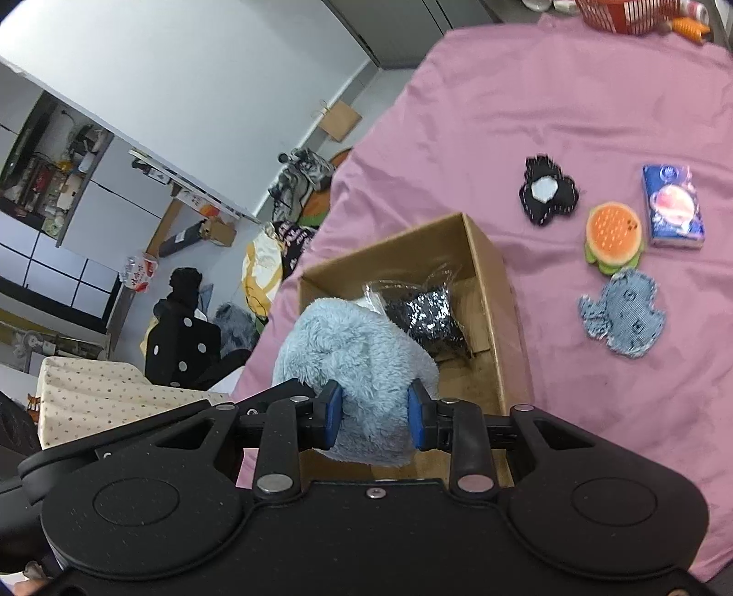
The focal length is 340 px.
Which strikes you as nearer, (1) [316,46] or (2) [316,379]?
(2) [316,379]

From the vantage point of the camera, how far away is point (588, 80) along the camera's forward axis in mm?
275

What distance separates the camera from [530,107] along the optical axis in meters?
0.312

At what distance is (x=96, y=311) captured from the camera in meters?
2.219

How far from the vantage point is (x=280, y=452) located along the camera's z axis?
0.066 meters

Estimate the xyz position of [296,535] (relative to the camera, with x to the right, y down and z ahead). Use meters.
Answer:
(-0.012, 0.037, 0.044)

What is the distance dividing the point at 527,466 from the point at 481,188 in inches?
12.18

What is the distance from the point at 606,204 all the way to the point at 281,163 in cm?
129.4

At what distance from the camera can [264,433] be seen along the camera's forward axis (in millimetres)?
74

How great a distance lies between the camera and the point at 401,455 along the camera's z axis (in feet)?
0.447

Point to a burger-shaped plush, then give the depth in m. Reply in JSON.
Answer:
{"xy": [614, 239], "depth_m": 0.213}

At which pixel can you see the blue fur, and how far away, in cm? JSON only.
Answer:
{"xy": [353, 353], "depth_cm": 13.9}

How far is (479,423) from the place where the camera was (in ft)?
0.268

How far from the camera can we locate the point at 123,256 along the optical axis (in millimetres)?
1923

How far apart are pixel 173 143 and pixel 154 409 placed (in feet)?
2.926

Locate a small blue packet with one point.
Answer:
(674, 206)

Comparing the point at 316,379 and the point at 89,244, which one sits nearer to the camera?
the point at 316,379

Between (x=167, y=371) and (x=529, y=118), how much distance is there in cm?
122.4

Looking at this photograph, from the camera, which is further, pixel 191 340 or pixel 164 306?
pixel 164 306

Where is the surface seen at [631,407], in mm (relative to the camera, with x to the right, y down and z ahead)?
(188, 77, 189)
